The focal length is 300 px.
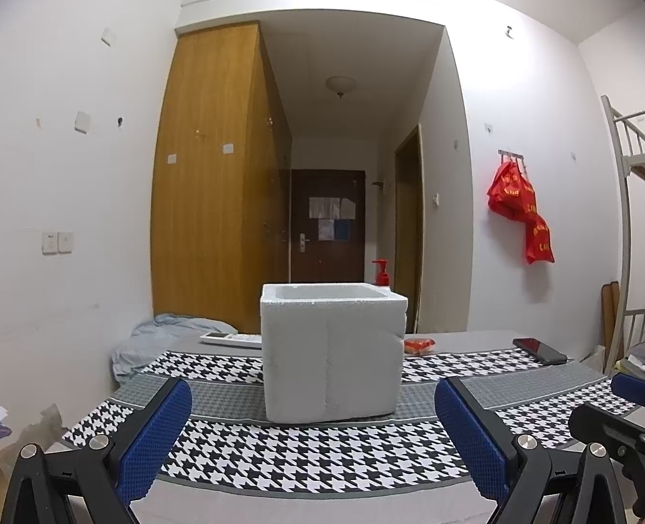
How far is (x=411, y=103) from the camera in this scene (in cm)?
240.9

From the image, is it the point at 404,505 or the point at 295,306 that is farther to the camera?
the point at 295,306

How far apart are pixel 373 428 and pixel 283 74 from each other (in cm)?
284.2

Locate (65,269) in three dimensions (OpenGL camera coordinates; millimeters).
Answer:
(-1021, 6, -846)

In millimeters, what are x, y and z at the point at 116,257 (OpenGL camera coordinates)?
(-1019, 48, -1208)

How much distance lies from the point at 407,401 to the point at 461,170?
1.579 metres

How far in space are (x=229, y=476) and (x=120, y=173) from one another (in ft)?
4.956

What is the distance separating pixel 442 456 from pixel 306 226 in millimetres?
3930

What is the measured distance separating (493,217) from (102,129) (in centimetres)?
207.7

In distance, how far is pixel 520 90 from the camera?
1424 millimetres

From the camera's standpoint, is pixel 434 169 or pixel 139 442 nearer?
pixel 139 442

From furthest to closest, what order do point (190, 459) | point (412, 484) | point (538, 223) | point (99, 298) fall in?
1. point (538, 223)
2. point (99, 298)
3. point (190, 459)
4. point (412, 484)

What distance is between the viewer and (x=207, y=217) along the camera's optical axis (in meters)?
1.555

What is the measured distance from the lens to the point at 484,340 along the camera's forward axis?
0.661m

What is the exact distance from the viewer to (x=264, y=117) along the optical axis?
6.689 feet

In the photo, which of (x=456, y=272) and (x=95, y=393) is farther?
(x=456, y=272)

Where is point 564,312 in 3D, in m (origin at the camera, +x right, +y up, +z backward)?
(1.665, -0.289, -1.494)

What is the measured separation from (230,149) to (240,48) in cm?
76.8

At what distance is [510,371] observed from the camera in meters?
0.462

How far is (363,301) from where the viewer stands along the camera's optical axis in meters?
0.339

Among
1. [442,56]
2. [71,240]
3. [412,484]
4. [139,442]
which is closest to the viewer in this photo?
[139,442]

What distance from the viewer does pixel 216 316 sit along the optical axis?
1590 mm

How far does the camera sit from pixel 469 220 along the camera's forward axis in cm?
152.2
